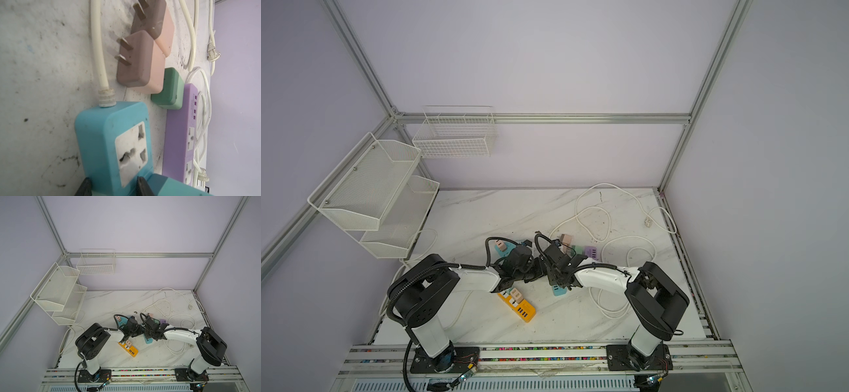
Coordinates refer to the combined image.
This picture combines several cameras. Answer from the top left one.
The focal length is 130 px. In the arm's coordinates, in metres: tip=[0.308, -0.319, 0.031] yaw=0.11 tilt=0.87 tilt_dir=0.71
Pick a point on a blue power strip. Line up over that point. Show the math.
Blue power strip: at (103, 138)
Going straight down, the gripper lands at: (113, 186)
Gap right in the image ~ -0.018 m
Gap up in the image ~ 0.037 m
Image right, in the arm's axes = (cos(yaw), sin(yaw)) = (cos(0.11), sin(0.11)) = (0.994, 0.110)
Image up, in the arm's axes = (-sin(yaw), cos(yaw)) = (-0.110, 0.994)
Move = gap right * image right + gap up * image up = -0.018 * (0.994, 0.110) + 0.037 * (-0.110, 0.994) = (-0.022, 0.035) m
Goal = tip + move = (0.308, -0.319) + (-0.022, 0.035) = (0.286, -0.284) m
Distance to move = sqrt((-0.022)**2 + 0.035**2) = 0.041 m
Lined up before the move (within 0.02 m)? 0.041 >= 0.02, so no
